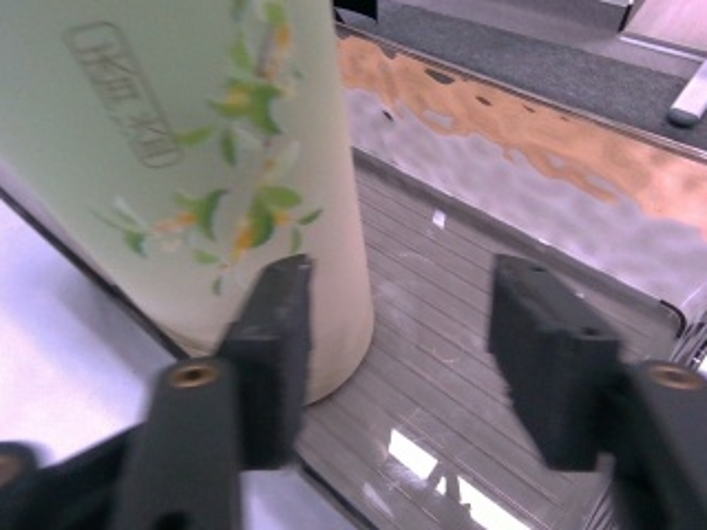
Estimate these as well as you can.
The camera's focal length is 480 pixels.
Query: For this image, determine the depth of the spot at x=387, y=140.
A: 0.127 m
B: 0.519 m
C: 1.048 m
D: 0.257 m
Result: D
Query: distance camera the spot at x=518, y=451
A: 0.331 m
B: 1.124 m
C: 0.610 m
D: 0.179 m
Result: D
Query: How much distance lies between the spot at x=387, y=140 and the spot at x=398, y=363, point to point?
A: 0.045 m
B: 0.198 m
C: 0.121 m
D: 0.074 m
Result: C
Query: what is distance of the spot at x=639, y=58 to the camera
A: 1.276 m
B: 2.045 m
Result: A
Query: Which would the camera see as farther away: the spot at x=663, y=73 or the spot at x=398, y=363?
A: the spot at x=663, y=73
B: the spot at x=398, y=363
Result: A
